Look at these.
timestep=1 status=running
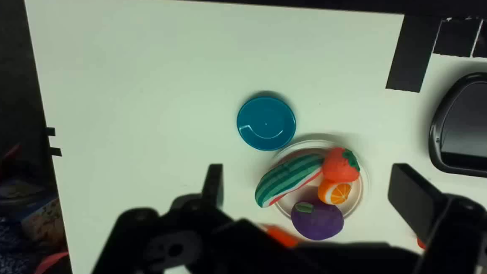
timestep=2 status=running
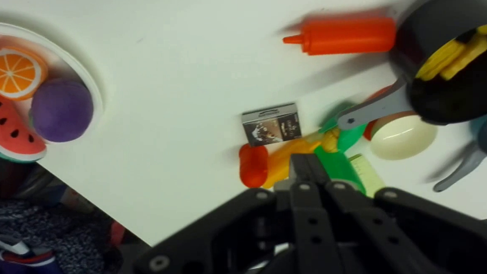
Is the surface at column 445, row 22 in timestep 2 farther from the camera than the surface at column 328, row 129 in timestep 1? Nope
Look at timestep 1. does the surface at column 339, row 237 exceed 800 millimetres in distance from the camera Nope
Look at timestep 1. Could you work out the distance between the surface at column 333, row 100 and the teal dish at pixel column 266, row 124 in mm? Approximately 116 millimetres
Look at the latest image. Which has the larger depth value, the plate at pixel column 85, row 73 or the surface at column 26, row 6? The plate at pixel column 85, row 73
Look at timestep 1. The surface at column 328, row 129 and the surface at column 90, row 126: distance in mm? Approximately 441 millimetres
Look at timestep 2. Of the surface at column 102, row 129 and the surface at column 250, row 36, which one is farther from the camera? The surface at column 102, row 129
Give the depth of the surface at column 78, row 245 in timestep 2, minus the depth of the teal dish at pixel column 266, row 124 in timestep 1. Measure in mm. 261 millimetres
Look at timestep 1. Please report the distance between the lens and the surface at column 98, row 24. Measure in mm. Approximately 513 millimetres
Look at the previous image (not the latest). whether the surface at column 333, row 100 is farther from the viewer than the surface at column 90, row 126 Nope
